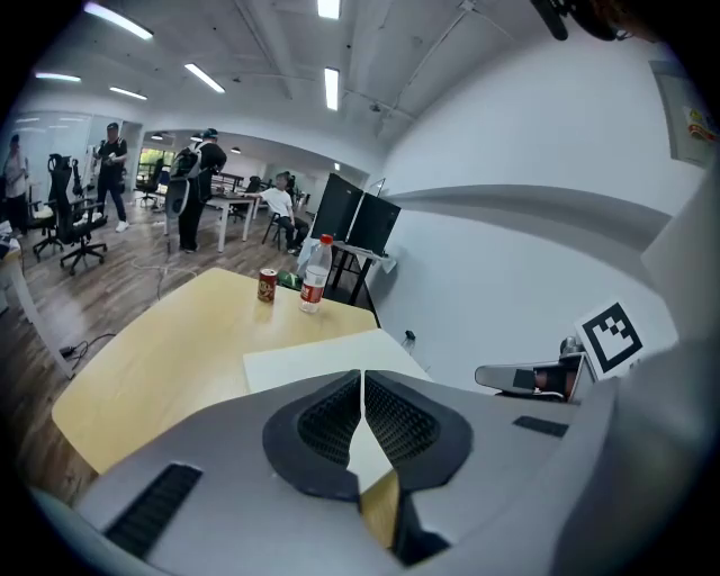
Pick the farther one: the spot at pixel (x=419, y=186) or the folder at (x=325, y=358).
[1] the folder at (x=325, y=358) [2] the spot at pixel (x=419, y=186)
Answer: 2
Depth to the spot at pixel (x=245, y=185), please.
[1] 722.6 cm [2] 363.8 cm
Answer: 2
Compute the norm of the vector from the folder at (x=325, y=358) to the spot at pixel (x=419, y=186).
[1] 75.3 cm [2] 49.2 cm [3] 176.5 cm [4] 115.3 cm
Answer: 3
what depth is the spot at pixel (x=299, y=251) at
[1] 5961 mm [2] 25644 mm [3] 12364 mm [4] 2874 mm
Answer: 4
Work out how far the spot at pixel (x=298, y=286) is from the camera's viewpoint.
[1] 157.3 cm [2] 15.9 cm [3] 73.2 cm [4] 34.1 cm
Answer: 1
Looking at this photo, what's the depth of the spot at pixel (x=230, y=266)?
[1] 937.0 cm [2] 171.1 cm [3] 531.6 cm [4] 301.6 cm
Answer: 2
